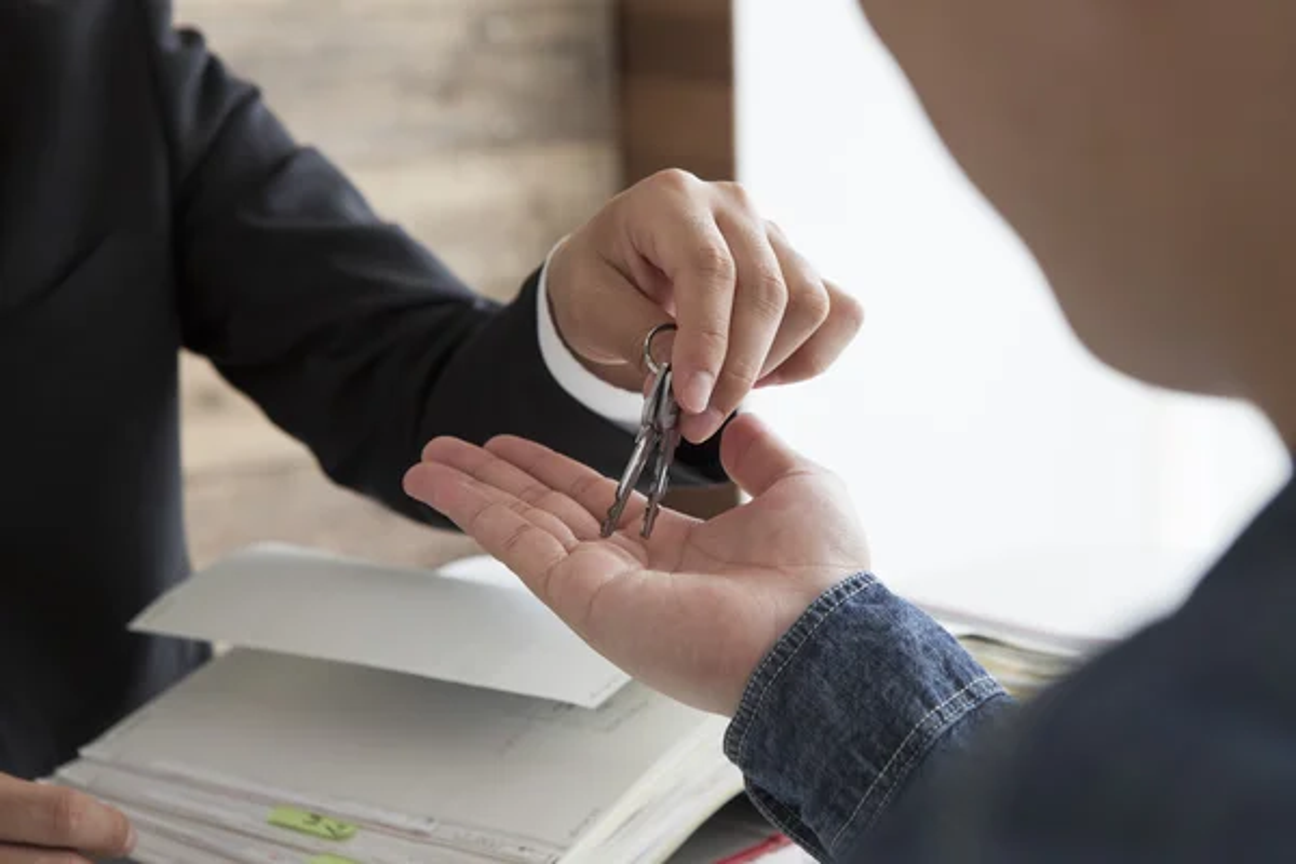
the colored sticky note at <312, 824> camera depth: 929 millimeters
